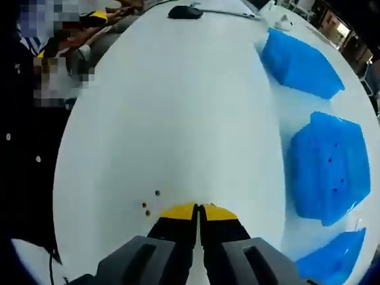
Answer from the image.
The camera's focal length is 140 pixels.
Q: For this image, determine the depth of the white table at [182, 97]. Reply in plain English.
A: It's roughly 16.9 cm from the lens.
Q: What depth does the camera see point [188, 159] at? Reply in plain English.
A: Approximately 14.3 cm.
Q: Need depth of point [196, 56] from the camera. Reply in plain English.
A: I'd estimate 19.8 cm.
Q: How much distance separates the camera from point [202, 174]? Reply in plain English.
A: 13.7 cm, roughly.
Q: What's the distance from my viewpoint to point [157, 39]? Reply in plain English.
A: That's 22.6 cm.
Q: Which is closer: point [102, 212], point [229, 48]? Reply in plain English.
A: The closer one is point [102, 212].
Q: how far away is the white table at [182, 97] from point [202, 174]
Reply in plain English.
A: I get 9.7 cm.
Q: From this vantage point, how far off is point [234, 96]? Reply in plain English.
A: I'd say 16.9 cm.
